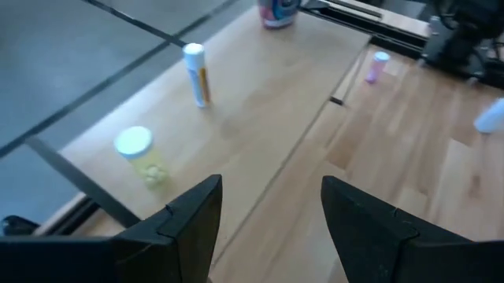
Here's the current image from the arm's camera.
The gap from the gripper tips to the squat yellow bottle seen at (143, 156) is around 5.0 inches.
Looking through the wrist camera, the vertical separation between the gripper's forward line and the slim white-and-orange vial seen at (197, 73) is 1.3 inches up.
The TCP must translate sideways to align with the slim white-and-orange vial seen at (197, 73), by 2.7 inches left.
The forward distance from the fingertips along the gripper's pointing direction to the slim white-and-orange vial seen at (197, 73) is 6.6 inches.
